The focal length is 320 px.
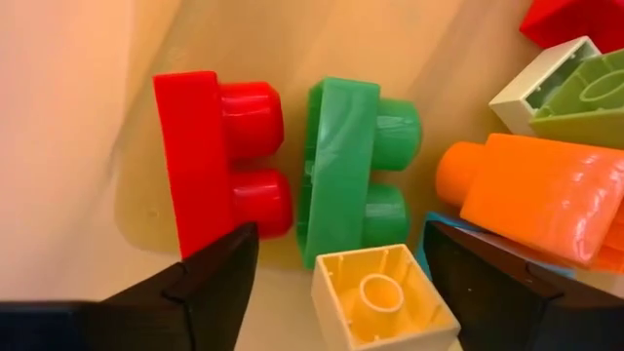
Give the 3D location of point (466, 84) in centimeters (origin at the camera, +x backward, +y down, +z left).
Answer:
(-13.5, -4.0, -6.5)

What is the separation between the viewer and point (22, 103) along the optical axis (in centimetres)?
12.7

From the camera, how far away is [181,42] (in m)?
0.128

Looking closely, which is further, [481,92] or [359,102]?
[481,92]

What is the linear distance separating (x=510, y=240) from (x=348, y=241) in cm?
5.3

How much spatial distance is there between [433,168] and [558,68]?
5.9 centimetres

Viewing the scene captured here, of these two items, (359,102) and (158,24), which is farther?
(158,24)

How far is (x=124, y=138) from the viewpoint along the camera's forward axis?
131 millimetres

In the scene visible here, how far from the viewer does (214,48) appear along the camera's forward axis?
12.8 centimetres

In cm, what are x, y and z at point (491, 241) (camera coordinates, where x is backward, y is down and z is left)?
(-10.6, 2.1, -6.0)

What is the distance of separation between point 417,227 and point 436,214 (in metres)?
0.010

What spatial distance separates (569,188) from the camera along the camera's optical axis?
0.280 ft

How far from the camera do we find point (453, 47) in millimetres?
133

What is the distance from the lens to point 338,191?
10.5 centimetres

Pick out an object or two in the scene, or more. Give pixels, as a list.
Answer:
- yellow block (385, 296)

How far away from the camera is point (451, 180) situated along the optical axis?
0.120m

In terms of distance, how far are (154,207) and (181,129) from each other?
0.174 feet
